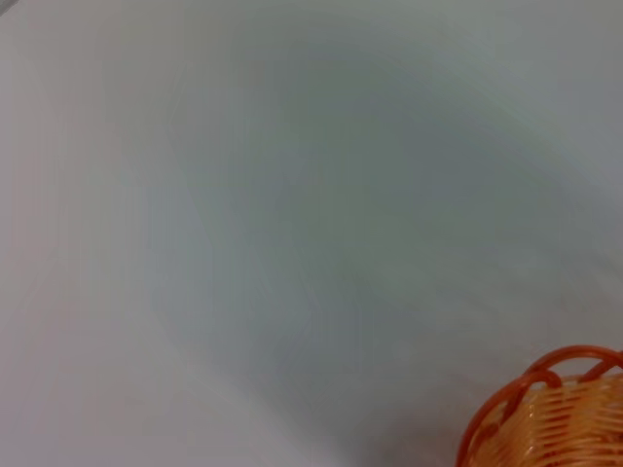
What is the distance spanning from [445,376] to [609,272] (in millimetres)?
80

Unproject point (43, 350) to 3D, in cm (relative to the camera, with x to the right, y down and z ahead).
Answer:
(-10.0, 4.4, 23.0)

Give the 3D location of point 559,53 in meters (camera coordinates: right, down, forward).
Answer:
(0.118, -0.085, 0.277)

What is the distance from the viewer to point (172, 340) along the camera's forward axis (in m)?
0.23

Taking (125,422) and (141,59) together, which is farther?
(141,59)

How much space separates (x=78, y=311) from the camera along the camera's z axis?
0.23 metres

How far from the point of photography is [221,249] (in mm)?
244

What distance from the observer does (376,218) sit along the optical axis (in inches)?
9.79

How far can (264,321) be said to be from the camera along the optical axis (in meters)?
0.23

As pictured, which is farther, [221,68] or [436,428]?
[221,68]

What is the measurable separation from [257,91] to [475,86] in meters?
0.10

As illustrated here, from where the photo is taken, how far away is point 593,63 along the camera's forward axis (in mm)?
275

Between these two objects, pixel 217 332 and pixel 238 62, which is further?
pixel 238 62

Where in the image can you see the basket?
(550, 413)

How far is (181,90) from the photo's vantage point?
0.27 metres

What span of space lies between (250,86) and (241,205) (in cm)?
6.0

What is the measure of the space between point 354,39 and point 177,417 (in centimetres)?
18.5

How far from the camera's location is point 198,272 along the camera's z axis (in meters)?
0.24
